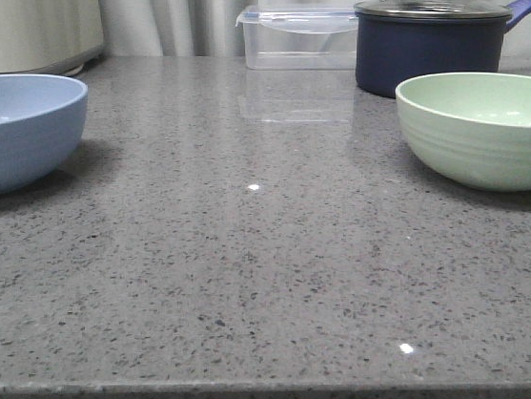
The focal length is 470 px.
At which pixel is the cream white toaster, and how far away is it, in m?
(44, 8), 0.522 m
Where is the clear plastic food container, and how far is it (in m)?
(307, 37), 0.817 m
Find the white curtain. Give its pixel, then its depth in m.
(157, 3), 0.789 m
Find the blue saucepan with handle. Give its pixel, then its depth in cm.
(418, 32), 47.3 cm
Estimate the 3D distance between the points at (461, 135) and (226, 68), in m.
0.572
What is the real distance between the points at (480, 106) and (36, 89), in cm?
34.8
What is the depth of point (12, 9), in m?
0.489
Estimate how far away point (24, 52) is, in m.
0.505
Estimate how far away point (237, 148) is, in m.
0.246
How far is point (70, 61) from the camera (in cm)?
58.2
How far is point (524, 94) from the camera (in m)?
0.356
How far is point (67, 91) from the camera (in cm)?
35.6
